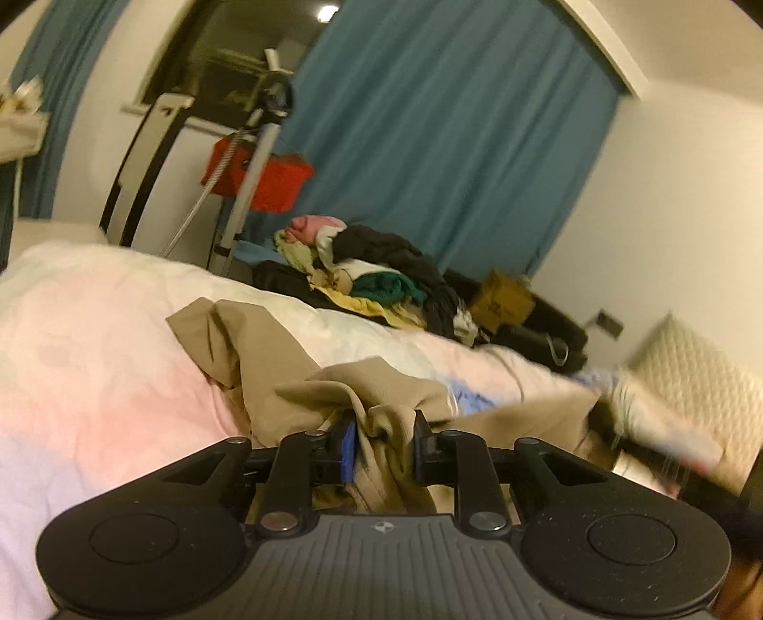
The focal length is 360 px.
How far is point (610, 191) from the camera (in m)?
1.74
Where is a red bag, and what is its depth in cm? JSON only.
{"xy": [284, 175], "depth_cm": 105.4}
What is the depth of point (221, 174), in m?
0.92
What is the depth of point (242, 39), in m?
1.12
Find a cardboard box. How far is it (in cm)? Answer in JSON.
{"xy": [501, 302], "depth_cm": 180.5}
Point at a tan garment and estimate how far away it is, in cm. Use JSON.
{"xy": [234, 341], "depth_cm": 36.2}
